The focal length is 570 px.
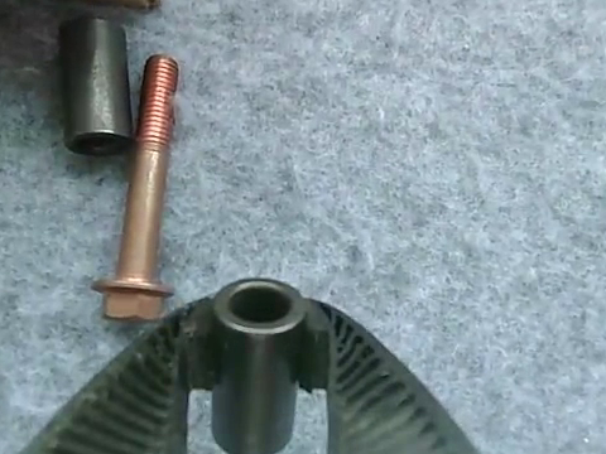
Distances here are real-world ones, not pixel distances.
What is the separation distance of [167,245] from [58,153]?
4.2cm

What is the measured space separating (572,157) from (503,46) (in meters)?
0.039

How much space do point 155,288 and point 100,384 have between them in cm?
5.5

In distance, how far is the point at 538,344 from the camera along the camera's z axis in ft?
0.522

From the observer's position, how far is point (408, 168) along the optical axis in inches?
6.53

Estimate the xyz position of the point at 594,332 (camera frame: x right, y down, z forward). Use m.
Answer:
(0.080, 0.029, 0.160)

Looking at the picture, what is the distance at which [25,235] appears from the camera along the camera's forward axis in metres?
0.161

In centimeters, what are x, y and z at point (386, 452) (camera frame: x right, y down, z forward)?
(1.2, 3.2, 8.5)

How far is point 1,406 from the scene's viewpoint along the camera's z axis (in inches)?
6.07

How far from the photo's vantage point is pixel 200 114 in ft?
0.549

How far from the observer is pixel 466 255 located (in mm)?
163

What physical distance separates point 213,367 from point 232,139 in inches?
2.92

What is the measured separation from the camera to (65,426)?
0.284ft

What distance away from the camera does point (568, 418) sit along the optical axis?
0.156 m

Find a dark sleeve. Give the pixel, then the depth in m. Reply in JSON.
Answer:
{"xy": [254, 376], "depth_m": 0.112}
